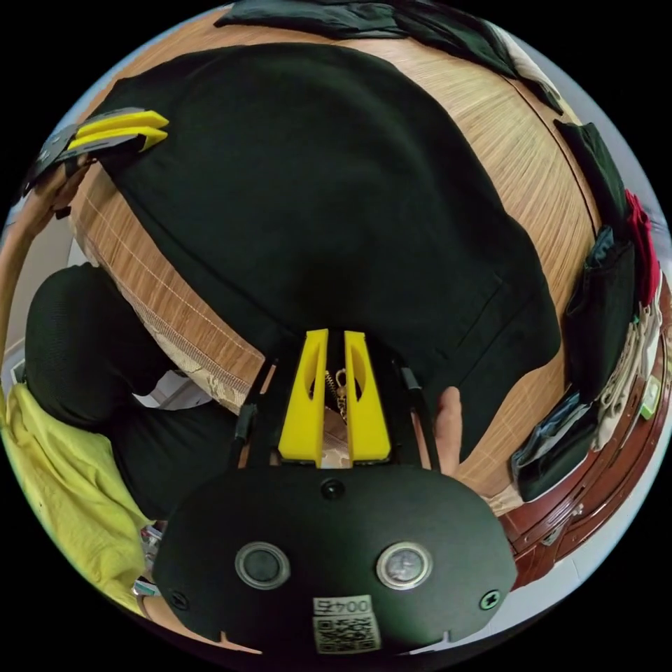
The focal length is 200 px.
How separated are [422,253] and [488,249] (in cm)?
9.7

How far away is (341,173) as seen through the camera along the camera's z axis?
0.488 feet

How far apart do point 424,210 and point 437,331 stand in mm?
135

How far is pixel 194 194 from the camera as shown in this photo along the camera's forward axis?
13.6cm

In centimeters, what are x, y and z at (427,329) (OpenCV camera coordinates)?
(10.1, -1.6, 21.1)

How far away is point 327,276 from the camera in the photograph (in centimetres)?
18.5

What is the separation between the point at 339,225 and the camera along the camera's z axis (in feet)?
0.554

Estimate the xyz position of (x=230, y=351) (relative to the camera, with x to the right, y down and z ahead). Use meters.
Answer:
(-0.131, 0.009, 0.216)

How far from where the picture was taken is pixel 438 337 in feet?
0.706

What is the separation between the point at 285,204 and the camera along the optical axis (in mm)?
156

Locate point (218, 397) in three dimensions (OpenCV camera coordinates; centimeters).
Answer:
(-17.8, 7.9, 25.1)

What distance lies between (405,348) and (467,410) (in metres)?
0.152

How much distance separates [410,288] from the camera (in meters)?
0.195

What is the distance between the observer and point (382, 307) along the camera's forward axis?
200 mm

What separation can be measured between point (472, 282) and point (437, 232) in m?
0.075

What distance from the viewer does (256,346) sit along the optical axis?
213 mm

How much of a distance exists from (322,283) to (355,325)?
0.055 m

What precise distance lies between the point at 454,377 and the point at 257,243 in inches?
11.03
